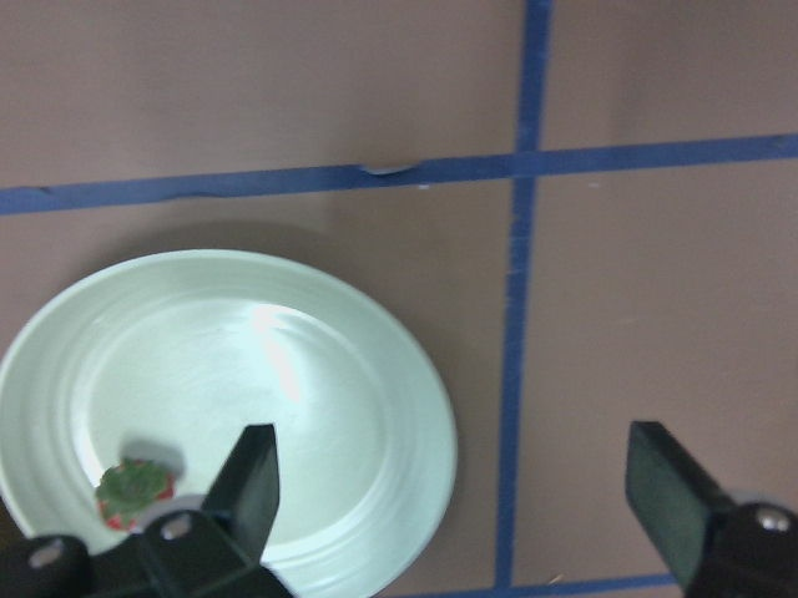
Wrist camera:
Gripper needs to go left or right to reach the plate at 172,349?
Left
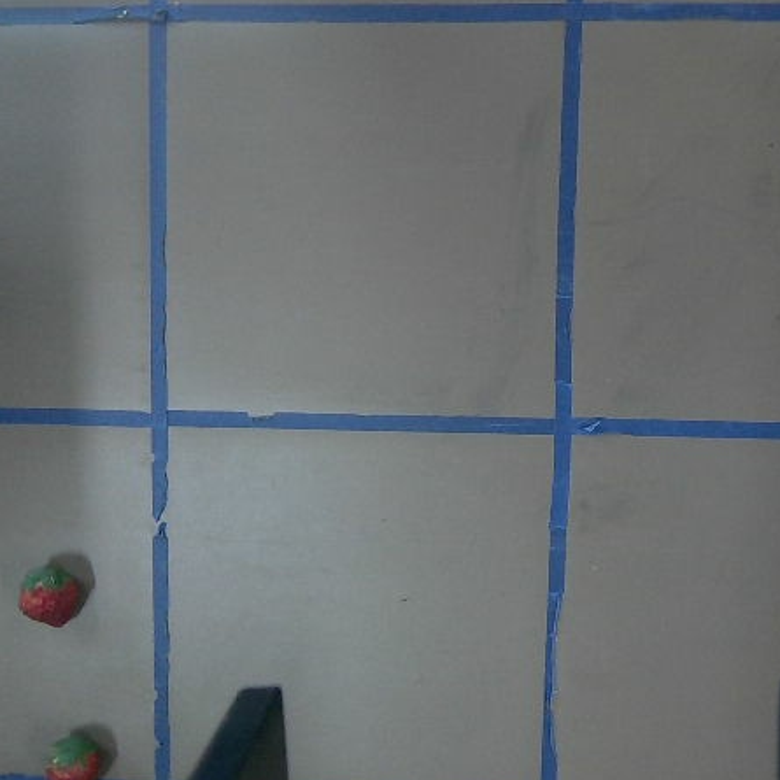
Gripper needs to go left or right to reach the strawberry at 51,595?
Left
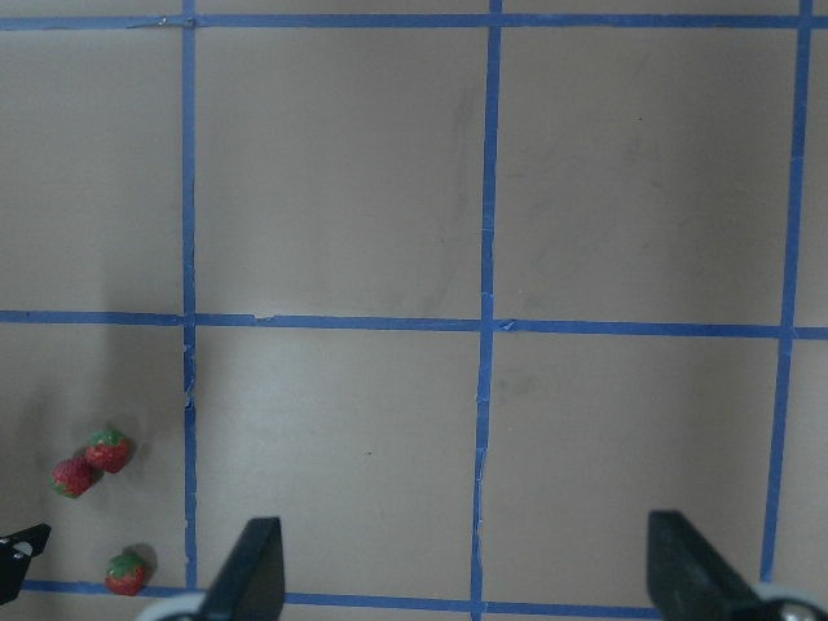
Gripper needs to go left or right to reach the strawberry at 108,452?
Left
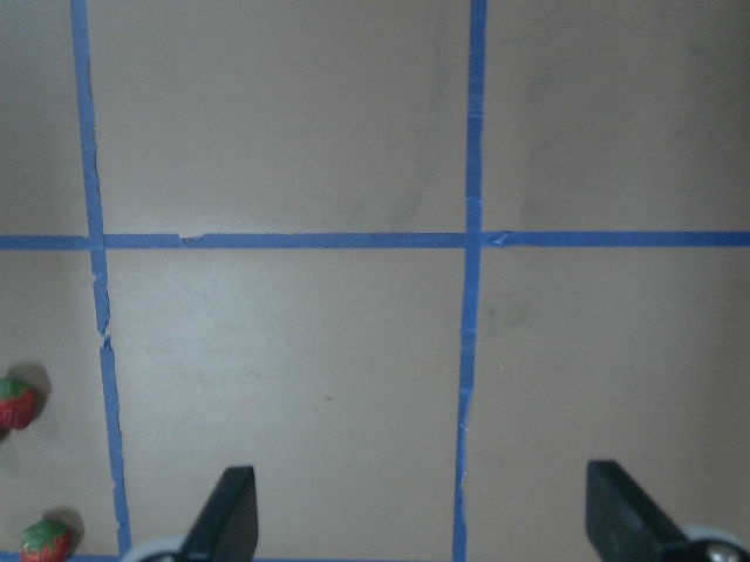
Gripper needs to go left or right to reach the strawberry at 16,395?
Left
